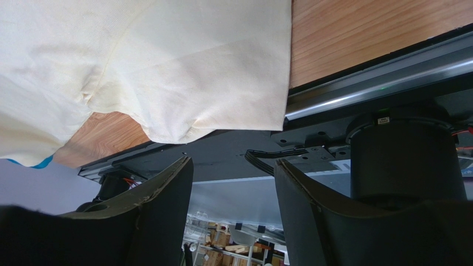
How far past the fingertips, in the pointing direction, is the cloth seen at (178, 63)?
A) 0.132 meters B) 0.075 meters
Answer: B
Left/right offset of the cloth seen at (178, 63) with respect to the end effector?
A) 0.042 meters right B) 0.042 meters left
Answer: B
